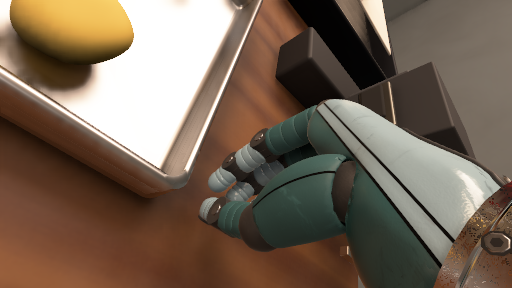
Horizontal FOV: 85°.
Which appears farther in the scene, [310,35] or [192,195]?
[310,35]

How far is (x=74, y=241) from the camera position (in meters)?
0.122

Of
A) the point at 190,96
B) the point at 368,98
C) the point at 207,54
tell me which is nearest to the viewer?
the point at 190,96

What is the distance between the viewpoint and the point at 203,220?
0.471 feet

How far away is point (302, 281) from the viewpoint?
0.745ft

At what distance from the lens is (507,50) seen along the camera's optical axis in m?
1.425

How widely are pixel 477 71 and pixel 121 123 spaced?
1.836m

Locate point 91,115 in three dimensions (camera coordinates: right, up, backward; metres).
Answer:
(-0.081, 0.014, -0.140)

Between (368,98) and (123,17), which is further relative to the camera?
(368,98)

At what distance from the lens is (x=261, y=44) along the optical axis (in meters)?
0.296

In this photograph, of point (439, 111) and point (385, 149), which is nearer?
point (385, 149)

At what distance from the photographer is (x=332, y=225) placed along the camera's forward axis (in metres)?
0.080

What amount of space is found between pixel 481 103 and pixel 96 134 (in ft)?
5.564

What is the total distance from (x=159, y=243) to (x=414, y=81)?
0.236m

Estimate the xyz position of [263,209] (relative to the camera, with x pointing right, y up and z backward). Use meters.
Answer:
(0.002, -0.022, -0.093)

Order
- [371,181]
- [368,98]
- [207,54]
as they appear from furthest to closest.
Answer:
[368,98] > [207,54] > [371,181]

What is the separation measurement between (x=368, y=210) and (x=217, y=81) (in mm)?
145

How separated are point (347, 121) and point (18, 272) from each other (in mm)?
133

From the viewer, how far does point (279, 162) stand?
157 millimetres

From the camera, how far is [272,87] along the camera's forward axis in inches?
11.25

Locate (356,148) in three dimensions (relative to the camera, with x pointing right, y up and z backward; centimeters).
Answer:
(2.9, -0.1, -8.3)

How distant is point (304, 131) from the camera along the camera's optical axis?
0.413ft

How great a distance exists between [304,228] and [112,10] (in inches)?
4.98
